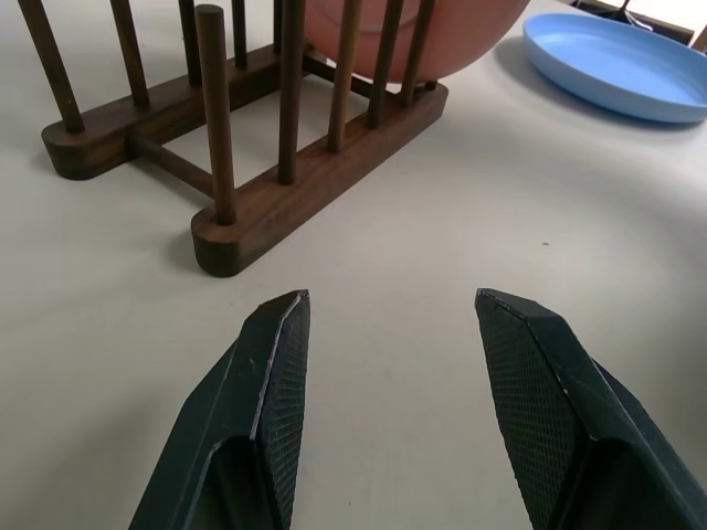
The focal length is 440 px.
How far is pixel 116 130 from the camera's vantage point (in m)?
0.216

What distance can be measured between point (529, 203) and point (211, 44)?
0.196 meters

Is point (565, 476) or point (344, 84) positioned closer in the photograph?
point (565, 476)

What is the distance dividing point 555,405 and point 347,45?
178 mm

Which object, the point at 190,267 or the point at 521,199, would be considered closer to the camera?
the point at 190,267

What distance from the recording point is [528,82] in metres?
0.385

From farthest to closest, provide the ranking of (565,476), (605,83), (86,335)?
(605,83)
(86,335)
(565,476)

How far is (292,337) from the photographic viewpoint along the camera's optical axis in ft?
0.279

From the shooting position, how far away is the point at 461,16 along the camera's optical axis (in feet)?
0.776

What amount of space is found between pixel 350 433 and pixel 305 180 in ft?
0.395

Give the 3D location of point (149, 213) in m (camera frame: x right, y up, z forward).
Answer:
(-0.096, 0.025, 0.204)

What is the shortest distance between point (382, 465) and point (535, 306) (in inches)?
3.22

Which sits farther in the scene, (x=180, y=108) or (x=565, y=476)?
(x=180, y=108)

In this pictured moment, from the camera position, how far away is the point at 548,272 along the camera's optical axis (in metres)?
0.219

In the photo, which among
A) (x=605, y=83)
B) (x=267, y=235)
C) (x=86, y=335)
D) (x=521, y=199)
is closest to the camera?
(x=86, y=335)

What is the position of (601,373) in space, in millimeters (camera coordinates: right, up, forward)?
(39, -17, 67)

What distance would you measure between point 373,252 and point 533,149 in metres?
0.168

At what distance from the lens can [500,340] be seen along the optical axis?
91mm

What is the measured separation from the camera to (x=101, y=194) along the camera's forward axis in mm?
208

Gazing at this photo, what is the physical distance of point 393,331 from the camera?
0.584ft

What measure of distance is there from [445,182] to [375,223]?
6.3 cm

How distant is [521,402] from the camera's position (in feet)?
0.260

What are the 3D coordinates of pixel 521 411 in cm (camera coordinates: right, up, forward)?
(3.1, -2.7, 7.9)
